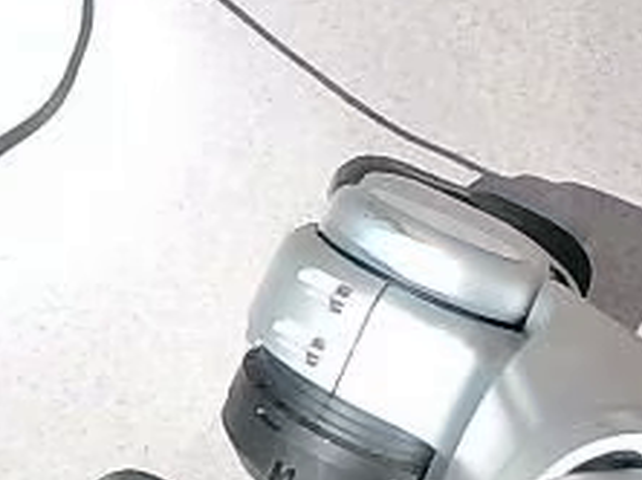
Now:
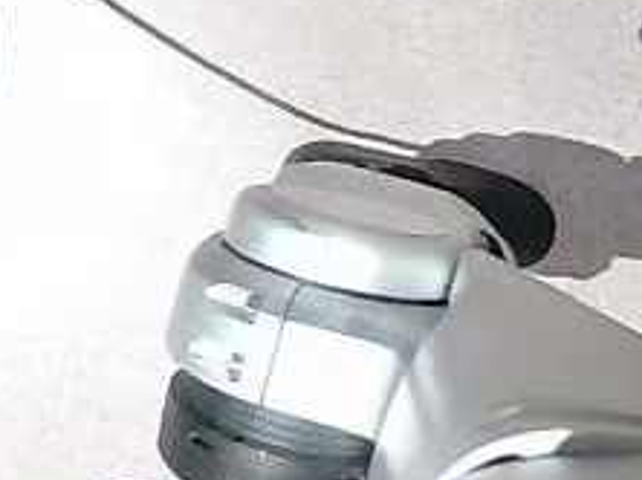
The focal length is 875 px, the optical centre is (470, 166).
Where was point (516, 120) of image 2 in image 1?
[568, 168]
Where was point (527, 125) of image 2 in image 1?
[578, 176]
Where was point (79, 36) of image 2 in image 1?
[166, 24]
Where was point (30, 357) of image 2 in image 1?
[64, 328]
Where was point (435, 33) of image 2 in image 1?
[505, 72]
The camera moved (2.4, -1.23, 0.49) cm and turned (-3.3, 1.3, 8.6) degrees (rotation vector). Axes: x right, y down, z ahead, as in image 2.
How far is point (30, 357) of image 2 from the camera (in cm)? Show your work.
Same point in image 1: (64, 328)
Lens distortion: small
Without the rotation = (64, 328) rotated by (3.3, -1.3, -8.6) degrees = (69, 338)
Disparity in x = 69 − 30 = 39 px
Pixels from centre = 69 − 470 = -401 px
Depth = (focal length × move right − pixels from centre × move ahead) ÷ disparity = (875 × 2.4 − (-401) × 0.49) ÷ 39 = (2100 − (-196.49)) ÷ 39 = 2296.49 ÷ 39 = 58.9 cm
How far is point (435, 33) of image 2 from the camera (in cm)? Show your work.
Same point in image 1: (505, 72)
Lens distortion: small
Without the rotation = (505, 72) rotated by (3.3, -1.3, -8.6) degrees = (467, 18)
Disparity in x = 467 − 435 = 32 px
Pixels from centre = 467 − 470 = -3 px
Depth = (focal length × move right − pixels from centre × move ahead) ÷ disparity = (875 × 2.4 − (-3) × 0.49) ÷ 32 = (2100 − (-1.47)) ÷ 32 = 2101.47 ÷ 32 = 65.7 cm
